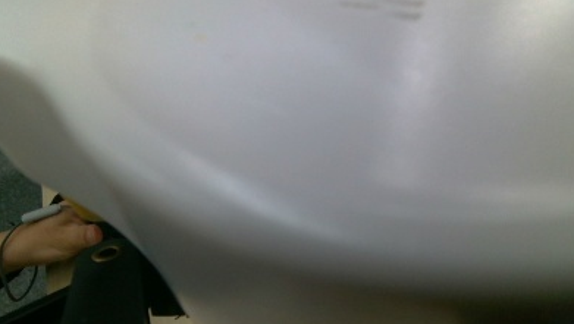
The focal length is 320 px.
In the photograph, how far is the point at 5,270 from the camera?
1.066 feet

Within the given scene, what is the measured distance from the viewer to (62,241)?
324mm

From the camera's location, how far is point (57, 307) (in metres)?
0.32

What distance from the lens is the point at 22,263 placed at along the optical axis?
325mm

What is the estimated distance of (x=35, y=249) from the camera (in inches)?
12.70

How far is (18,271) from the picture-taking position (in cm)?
33.7

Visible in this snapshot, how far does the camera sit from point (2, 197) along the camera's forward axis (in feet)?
4.12
